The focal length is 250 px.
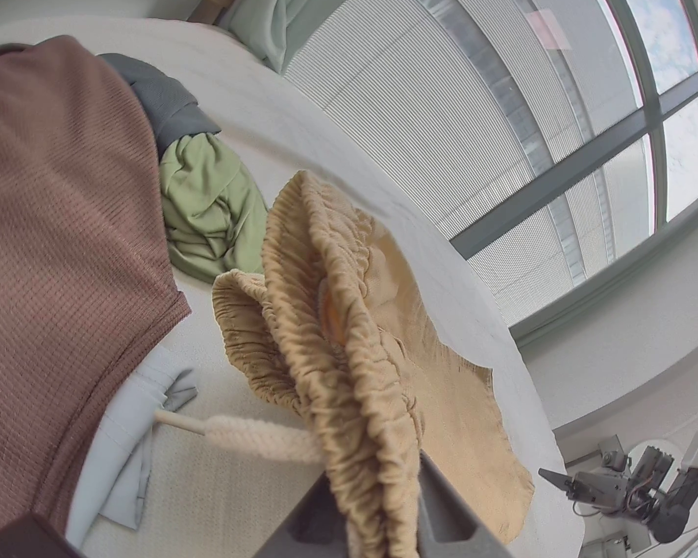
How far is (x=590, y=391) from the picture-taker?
1.21 metres

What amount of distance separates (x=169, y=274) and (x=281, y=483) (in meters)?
0.14

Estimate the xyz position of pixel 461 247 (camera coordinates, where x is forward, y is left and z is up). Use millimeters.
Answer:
(1421, -657, 201)

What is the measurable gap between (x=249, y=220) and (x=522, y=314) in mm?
2215

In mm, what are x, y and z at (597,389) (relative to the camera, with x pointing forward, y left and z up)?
(1181, -1768, -734)

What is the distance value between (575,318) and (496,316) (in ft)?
3.87

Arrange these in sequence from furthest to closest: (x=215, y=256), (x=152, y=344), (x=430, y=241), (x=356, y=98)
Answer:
(x=356, y=98) → (x=430, y=241) → (x=215, y=256) → (x=152, y=344)

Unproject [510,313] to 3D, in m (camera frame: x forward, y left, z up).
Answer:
(1.785, -1.293, -0.254)

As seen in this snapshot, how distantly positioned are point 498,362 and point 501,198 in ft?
3.56

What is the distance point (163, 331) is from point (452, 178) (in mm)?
1368

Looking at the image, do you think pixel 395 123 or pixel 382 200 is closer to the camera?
pixel 382 200

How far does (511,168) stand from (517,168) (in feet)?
0.15

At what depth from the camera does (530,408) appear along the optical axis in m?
0.62

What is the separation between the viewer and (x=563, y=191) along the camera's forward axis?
3.575 ft

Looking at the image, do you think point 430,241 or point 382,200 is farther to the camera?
point 430,241

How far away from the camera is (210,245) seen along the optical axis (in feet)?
0.55

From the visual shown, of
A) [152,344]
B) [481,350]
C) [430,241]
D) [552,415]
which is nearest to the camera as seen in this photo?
[152,344]

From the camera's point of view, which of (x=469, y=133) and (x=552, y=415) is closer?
(x=469, y=133)

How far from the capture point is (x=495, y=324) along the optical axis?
0.92m

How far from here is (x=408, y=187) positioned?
4.047 ft

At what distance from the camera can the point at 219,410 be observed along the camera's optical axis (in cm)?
12.3

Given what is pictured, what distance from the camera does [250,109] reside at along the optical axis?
38.1 centimetres

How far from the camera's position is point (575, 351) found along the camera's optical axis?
4.674ft
